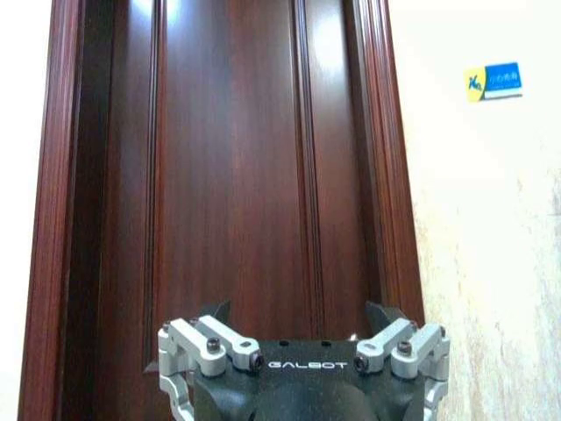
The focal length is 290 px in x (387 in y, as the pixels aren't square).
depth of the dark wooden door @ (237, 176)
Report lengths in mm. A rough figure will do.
approximately 740 mm
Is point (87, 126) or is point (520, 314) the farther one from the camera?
point (87, 126)
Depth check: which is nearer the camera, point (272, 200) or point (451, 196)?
point (451, 196)
